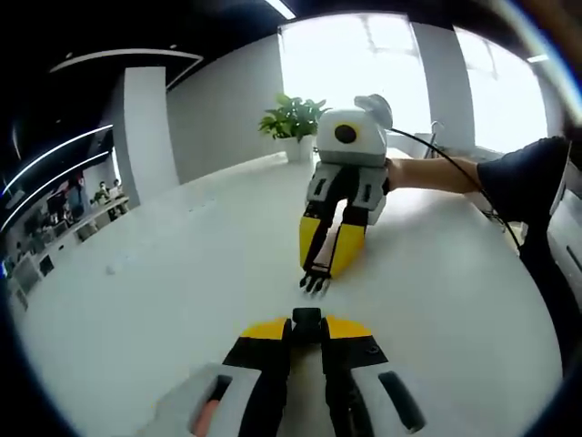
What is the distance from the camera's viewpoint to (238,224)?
1.011 ft

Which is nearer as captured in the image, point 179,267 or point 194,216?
point 179,267

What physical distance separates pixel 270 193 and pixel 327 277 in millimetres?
323

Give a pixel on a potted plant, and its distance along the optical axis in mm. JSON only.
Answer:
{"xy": [293, 118], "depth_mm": 777}

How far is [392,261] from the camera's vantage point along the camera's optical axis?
0.610 feet

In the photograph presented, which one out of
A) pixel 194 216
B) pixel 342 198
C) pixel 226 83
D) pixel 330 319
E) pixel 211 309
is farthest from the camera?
pixel 226 83

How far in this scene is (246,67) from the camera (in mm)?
1947

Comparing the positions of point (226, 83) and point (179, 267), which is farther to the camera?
point (226, 83)

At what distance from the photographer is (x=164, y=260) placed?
22.6 cm

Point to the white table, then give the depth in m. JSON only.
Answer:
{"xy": [164, 300], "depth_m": 0.158}

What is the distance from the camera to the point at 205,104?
2.264 m

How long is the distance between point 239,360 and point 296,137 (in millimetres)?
883

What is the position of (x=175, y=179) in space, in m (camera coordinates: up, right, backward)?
(0.750, -1.885, -2.427)

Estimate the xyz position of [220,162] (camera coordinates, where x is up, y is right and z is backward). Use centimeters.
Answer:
(103.9, -123.1, -271.3)

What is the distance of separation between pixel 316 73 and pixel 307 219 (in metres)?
2.482

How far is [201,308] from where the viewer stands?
0.152 metres

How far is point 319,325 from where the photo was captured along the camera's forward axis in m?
0.112

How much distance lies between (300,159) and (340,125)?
759 millimetres

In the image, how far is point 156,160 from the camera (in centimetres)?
201.5

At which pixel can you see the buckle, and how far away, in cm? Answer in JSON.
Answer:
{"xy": [306, 318], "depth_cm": 11.8}
